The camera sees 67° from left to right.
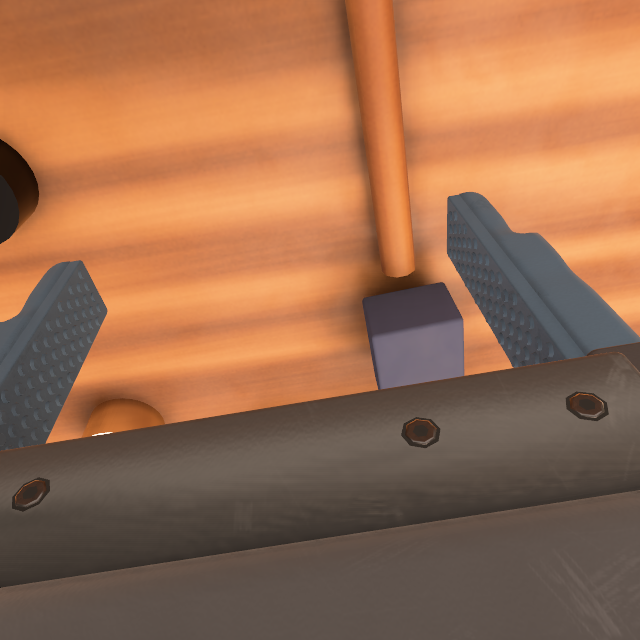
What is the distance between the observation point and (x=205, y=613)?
0.046m

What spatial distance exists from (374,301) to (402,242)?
35 millimetres

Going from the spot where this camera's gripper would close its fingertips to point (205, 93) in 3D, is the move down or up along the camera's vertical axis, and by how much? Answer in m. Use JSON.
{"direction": "up", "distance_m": 0.077}

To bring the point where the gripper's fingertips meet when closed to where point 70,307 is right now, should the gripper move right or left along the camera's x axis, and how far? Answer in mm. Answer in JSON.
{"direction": "left", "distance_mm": 54}

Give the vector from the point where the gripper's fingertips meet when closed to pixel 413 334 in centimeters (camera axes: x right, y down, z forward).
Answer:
(6.1, 2.7, 8.2)

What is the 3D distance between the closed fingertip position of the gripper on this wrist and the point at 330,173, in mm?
98

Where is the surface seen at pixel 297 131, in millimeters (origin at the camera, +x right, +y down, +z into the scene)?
(-10, -86, 219)

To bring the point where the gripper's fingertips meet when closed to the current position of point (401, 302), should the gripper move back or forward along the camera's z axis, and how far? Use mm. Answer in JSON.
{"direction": "forward", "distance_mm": 98}

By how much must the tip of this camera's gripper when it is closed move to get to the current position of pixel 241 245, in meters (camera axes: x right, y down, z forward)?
(-0.025, -0.019, 0.101)

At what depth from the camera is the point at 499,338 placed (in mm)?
115

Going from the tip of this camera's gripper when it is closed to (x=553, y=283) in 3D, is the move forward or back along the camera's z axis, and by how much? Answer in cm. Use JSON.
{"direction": "back", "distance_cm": 5.0}

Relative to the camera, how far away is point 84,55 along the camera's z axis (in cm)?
19.5

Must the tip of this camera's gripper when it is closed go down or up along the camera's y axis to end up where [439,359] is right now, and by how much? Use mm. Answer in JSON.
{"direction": "down", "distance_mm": 40}

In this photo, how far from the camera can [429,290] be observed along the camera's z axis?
25.2 cm

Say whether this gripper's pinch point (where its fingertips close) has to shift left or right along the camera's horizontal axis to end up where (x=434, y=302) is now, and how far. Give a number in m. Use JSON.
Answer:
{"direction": "right", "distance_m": 0.074}

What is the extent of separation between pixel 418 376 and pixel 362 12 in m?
0.164

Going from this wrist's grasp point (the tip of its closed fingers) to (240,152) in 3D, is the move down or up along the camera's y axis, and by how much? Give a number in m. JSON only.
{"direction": "up", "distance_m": 0.057}

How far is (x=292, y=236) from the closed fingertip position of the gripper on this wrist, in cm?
10.3

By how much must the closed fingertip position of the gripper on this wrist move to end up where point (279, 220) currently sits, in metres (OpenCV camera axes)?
(-0.005, -0.030, 0.094)
